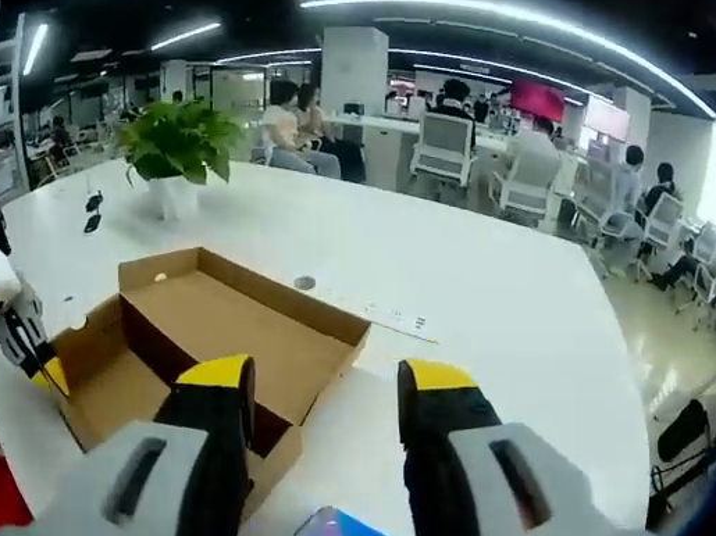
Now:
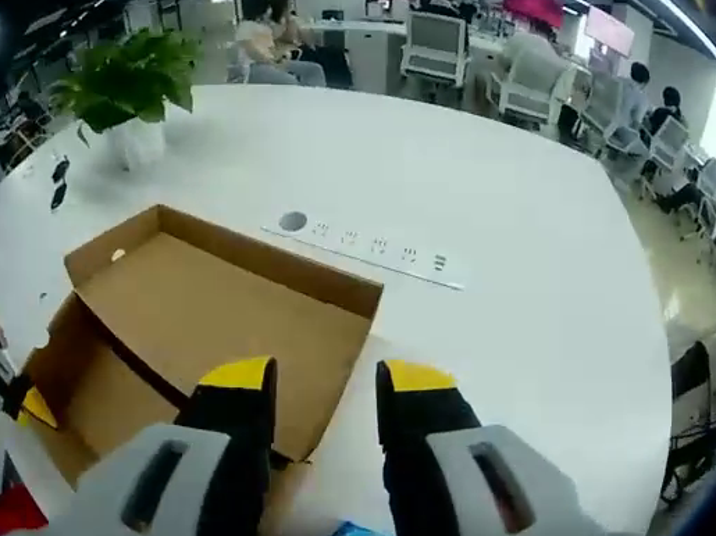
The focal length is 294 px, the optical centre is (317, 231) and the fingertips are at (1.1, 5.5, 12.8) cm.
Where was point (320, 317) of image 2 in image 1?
[319, 342]
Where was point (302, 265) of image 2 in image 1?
[308, 301]
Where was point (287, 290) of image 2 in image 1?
[293, 322]
